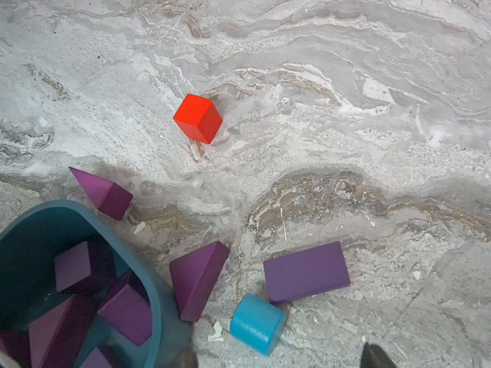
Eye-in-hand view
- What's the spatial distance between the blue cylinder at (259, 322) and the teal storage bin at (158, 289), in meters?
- Around 0.07 m
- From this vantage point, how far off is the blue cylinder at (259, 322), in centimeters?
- Around 20 cm
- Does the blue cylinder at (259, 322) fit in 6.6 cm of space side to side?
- Yes
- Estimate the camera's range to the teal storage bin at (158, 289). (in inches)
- Around 8 in
